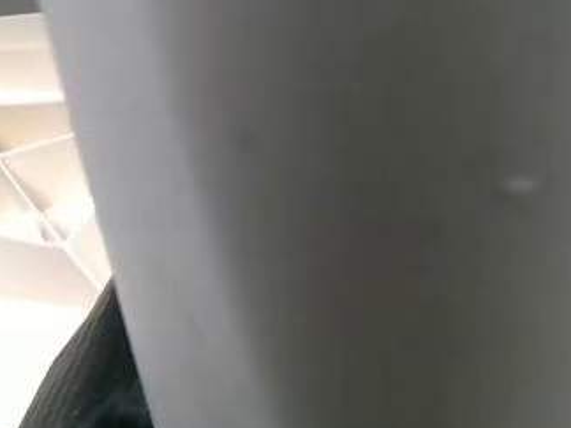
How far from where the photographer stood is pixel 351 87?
4.3 cm

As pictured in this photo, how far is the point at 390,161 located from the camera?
0.045 metres

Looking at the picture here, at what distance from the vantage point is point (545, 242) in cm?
4.9

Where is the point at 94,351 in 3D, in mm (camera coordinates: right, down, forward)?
(-17, 12, 66)

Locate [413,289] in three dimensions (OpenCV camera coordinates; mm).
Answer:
(9, 5, 50)

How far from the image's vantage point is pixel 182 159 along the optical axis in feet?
0.164

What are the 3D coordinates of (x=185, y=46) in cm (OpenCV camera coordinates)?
(-0.6, -1.1, 4.5)

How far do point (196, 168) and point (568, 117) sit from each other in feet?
0.082

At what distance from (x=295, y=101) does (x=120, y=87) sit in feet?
0.047

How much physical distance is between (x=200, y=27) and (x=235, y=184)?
11 millimetres

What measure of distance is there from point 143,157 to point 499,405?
0.110 feet

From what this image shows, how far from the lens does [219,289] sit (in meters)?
0.054

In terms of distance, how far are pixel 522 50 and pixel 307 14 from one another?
1.3 cm

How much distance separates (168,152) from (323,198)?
0.012 meters

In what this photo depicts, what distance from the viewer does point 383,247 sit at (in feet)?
0.157

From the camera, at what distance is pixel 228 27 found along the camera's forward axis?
0.142ft

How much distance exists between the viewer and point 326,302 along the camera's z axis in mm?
51

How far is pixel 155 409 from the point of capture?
0.205ft
